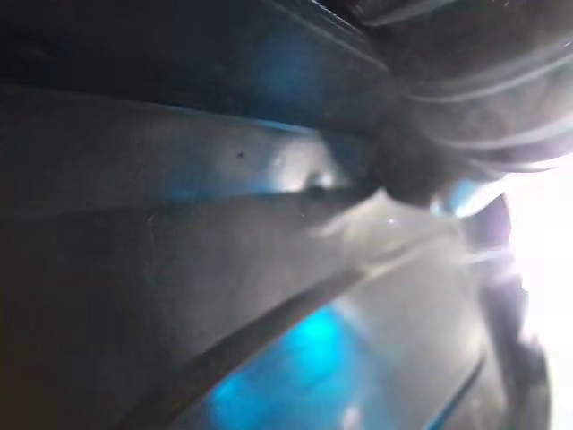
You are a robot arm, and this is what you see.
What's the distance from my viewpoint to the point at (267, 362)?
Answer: 0.083 metres
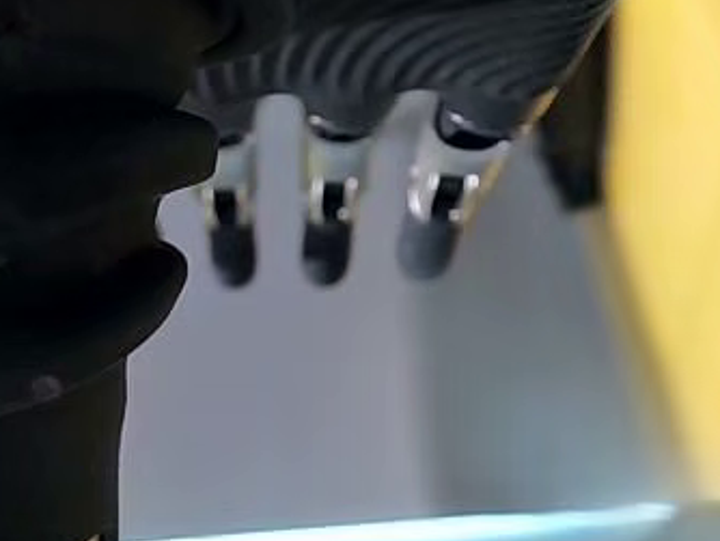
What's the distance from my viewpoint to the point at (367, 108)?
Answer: 0.131 metres
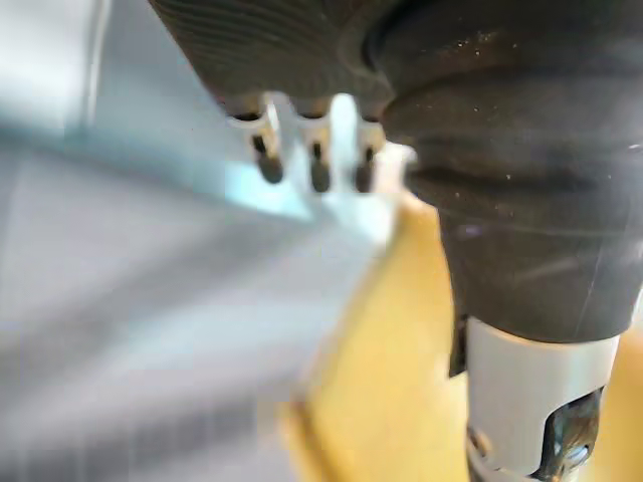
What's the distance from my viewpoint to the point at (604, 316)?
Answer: 0.061 metres
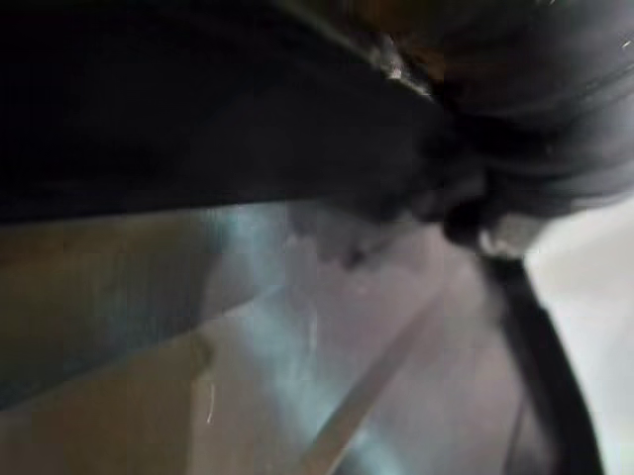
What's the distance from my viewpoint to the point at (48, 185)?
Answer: 0.038 metres
